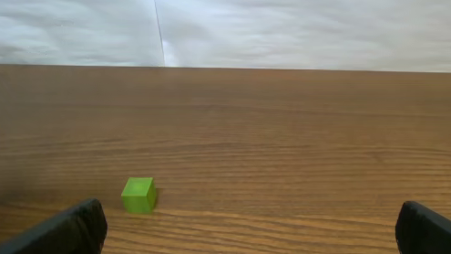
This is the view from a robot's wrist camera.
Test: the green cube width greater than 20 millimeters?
yes

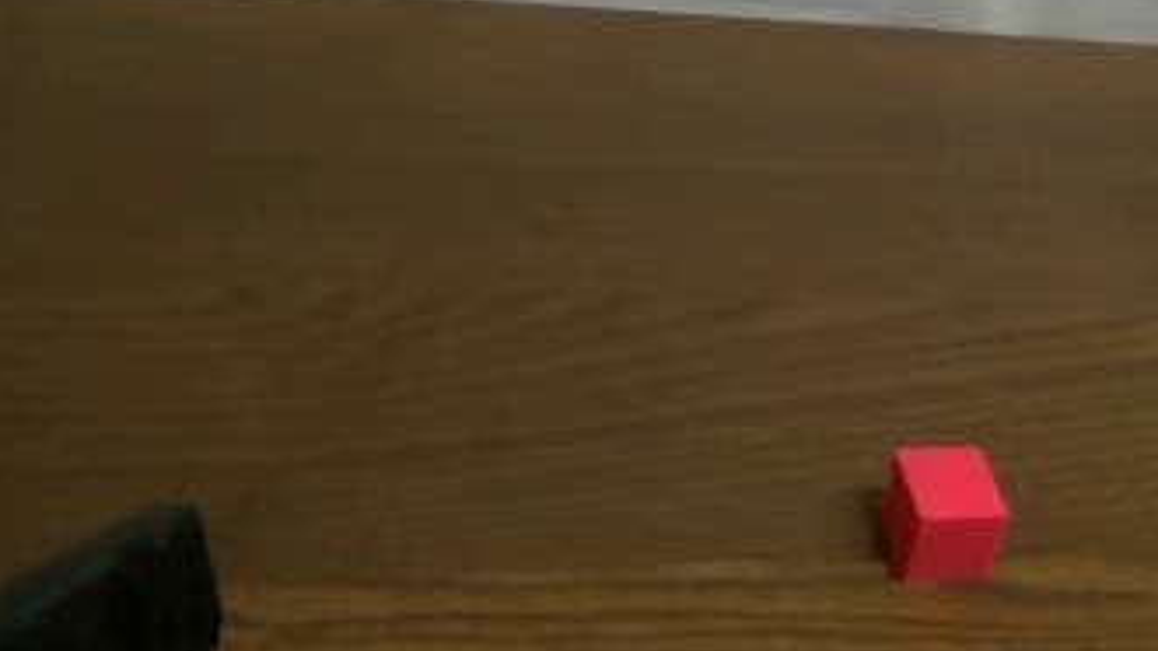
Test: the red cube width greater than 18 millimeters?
yes

